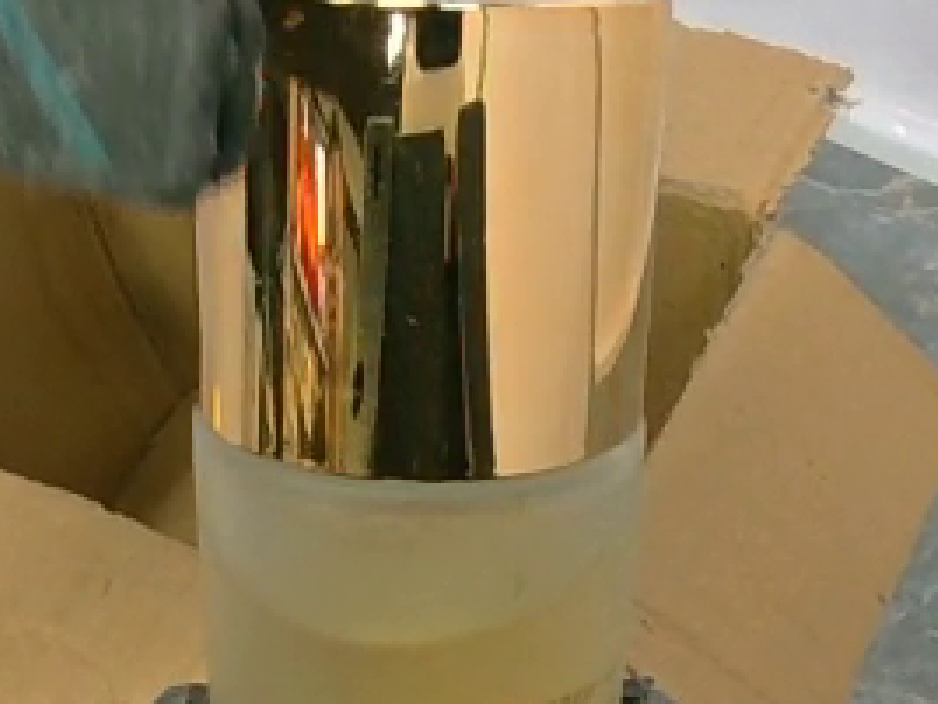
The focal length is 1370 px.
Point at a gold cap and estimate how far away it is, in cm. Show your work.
Position in the image: (425, 250)
Edges: (409, 479), (445, 1)
Size in the image = sqrt((445 - 409)^2 + (479 - 1)^2) = 479 px
Real size ≈ 3.7 cm
Distance from the camera = focal length * real size / size in the image = 1370 * 3.7 / 479 = 10.6 cm
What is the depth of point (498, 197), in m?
0.105
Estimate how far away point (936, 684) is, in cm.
46.4
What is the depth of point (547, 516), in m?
0.118
